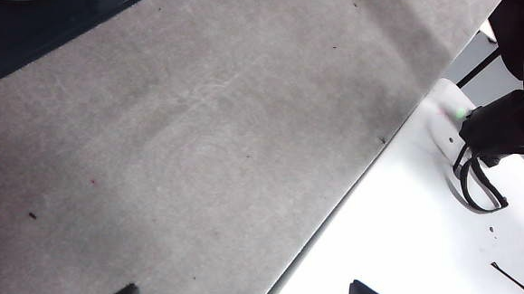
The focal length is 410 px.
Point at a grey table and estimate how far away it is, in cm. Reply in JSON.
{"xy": [203, 149], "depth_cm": 32.3}
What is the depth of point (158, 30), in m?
0.339
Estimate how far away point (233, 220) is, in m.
0.317
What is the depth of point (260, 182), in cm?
33.7
